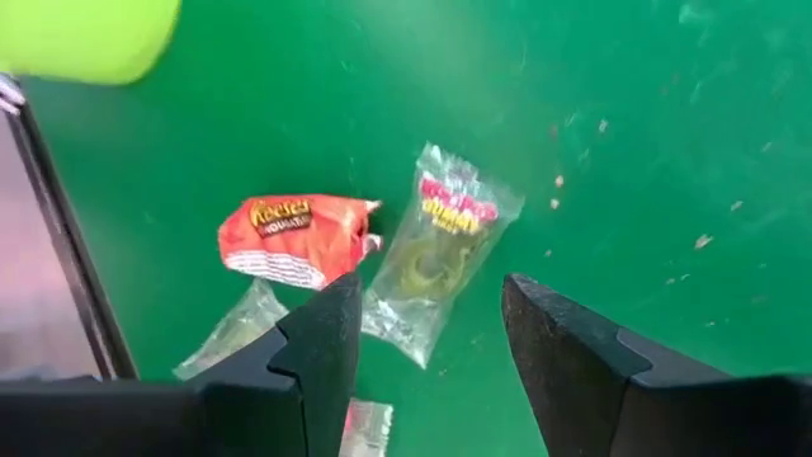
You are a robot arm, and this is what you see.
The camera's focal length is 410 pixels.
1. Is the orange-wrapped candy near (x=294, y=240) positioned less than 5cm from the arm's fingertips?
No.
2. To reach the packet near (x=463, y=210), how far do I go left or right, up or down, forward or back? (in centimeters) Round it.
That's 1cm to the right, 1cm up and 4cm forward.
